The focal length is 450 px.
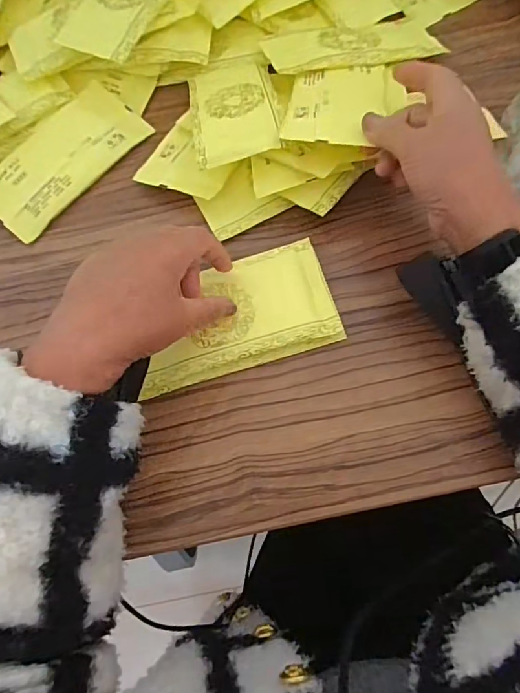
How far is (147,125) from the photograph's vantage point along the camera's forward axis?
46.5 centimetres

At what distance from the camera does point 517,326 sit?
0.268 m

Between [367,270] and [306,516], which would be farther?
[367,270]

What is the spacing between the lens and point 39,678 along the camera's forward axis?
24.7cm

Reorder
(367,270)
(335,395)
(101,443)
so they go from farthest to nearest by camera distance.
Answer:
(367,270)
(335,395)
(101,443)

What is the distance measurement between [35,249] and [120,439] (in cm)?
24.9

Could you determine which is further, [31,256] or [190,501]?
[31,256]

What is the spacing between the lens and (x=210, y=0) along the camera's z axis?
473mm

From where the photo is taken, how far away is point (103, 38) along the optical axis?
0.437m

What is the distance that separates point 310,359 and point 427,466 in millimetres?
116

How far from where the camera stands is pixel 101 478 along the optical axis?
263 millimetres

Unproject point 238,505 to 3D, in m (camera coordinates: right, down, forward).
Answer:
(-0.015, 0.115, 0.329)

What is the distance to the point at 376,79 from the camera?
0.409 meters

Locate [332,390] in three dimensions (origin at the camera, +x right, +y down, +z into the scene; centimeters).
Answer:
(5.6, 3.4, 35.0)

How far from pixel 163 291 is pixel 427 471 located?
22.1 centimetres

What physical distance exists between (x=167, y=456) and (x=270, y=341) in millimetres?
117

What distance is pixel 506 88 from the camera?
43.1cm

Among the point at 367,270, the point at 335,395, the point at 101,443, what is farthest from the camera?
the point at 367,270

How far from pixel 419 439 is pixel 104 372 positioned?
0.734ft

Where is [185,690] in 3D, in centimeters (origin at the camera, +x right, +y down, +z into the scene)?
(-4.4, 20.3, 26.9)

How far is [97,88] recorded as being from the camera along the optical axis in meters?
0.473

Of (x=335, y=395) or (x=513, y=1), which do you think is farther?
(x=513, y=1)

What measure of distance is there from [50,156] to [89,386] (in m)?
0.304
